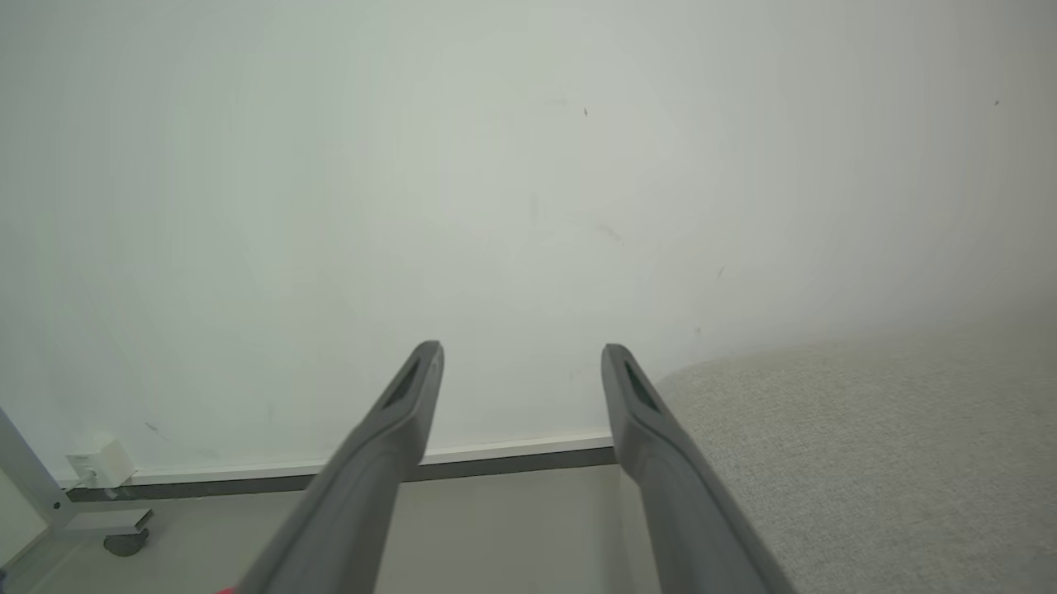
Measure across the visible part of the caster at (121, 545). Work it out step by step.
Real size ~ 7.1 cm
Edge pixels: (106, 549), (146, 540)
Apparent size = sqrt((146 - 106)**2 + (549 - 540)**2) = 41 px
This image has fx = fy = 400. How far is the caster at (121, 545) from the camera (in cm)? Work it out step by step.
Distance from the camera = focal length * real size / apparent size = 400 * 7.1 / 41 = 69.3 cm
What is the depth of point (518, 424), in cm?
73.1
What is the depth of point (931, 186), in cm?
52.9
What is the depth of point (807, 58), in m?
0.477
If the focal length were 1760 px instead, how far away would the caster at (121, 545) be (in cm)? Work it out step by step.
Distance from the camera = focal length * real size / apparent size = 1760 * 7.1 / 41 = 304.8 cm
